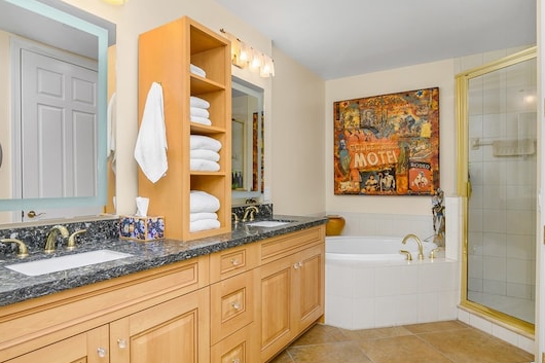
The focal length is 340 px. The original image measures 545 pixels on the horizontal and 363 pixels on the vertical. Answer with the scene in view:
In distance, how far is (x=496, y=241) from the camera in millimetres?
3101

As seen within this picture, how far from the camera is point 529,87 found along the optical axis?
2.81m

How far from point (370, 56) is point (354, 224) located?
6.17 ft

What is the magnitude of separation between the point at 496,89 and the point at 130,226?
10.3 ft

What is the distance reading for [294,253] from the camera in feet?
7.55

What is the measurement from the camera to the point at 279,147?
3.29 m

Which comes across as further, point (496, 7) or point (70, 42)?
point (496, 7)

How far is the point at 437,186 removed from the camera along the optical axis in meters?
3.74

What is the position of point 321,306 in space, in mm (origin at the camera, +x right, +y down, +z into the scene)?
(379, 987, 2714)

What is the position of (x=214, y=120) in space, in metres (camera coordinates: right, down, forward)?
(-0.36, -0.37, 2.11)

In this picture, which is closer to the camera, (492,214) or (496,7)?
(496,7)

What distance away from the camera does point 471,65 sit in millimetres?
3605

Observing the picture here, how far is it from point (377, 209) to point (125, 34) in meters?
3.21

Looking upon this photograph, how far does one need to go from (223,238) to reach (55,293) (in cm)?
89

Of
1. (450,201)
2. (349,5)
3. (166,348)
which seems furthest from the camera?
(450,201)

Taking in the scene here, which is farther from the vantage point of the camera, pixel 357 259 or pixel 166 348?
pixel 357 259

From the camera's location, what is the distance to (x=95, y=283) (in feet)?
3.48

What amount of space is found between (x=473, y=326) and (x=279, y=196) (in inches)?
74.7

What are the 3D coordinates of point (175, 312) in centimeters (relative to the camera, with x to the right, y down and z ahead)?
(-40, 53, 137)

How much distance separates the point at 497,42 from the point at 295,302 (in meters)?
2.97

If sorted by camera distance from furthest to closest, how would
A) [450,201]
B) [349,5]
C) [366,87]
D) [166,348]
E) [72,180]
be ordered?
[366,87] > [450,201] > [349,5] > [72,180] > [166,348]

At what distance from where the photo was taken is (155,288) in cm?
129

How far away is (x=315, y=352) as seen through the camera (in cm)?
235
